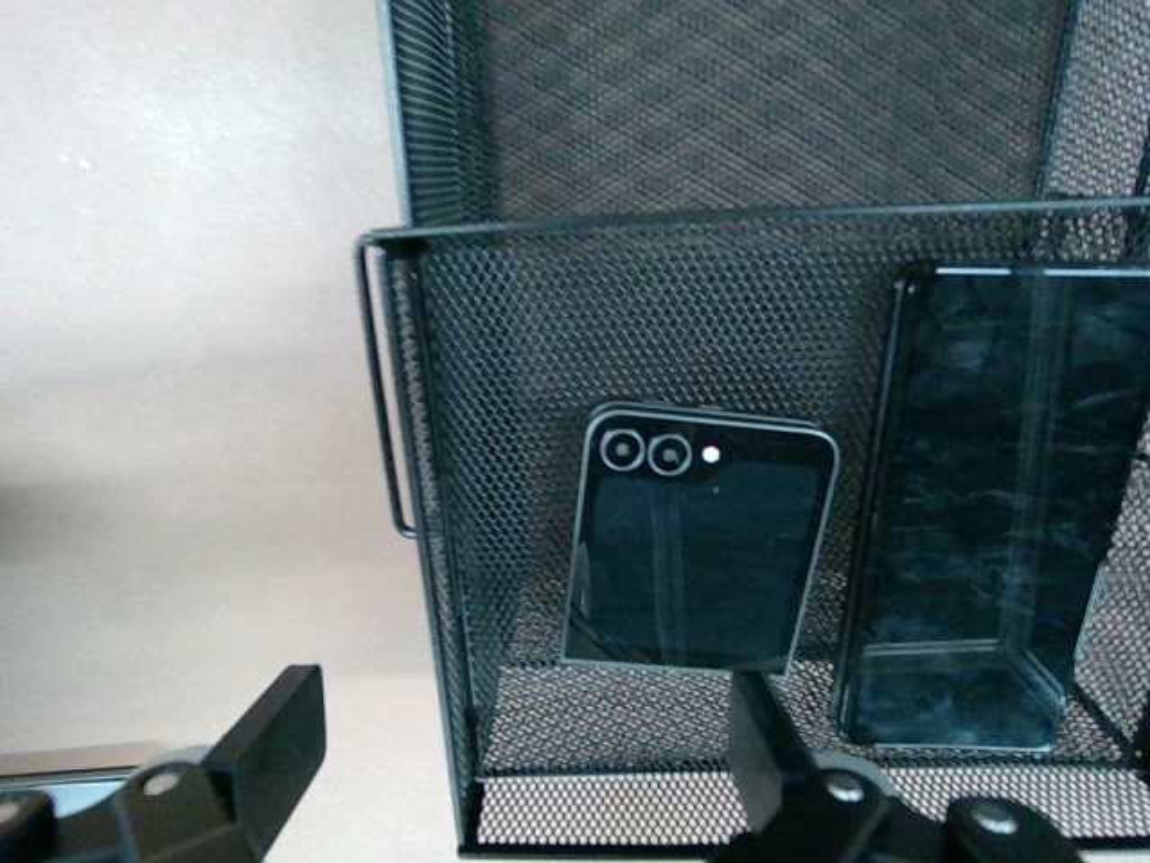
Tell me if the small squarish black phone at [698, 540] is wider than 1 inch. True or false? True
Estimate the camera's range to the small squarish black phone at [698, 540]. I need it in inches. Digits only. 8.3
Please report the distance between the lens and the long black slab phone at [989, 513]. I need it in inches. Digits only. 7.8
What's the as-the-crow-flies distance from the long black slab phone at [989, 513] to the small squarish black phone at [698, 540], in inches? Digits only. 3.3
